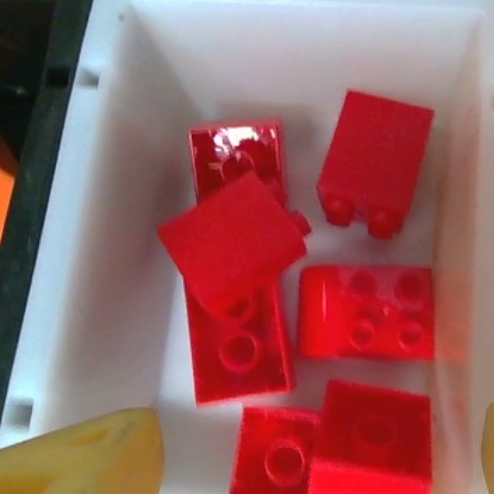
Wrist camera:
[request] Which side should the red lego near (378, 146) be moved toward, right or left in this photo, to come in line with the gripper?
Options: left | right
[reply] left
[request] Should the gripper move down or up in the image to stay away from the red lego near (378, 146)?
Options: up | down
[reply] down
